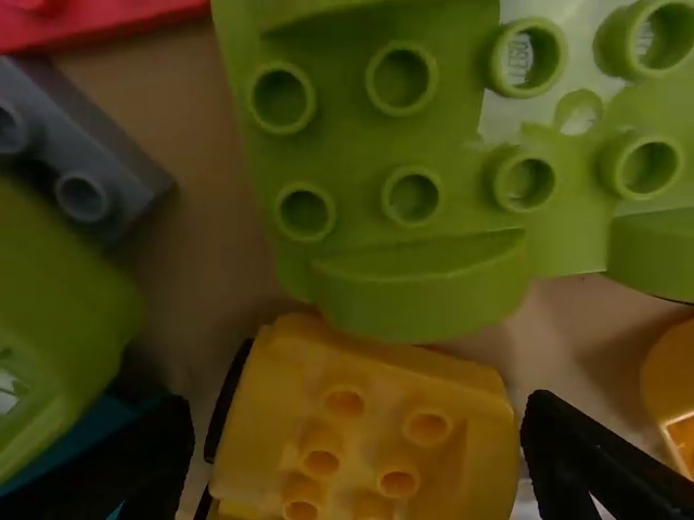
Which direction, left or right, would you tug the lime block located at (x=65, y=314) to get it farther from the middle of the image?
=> left
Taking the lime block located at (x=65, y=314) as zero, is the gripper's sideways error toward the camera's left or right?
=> right
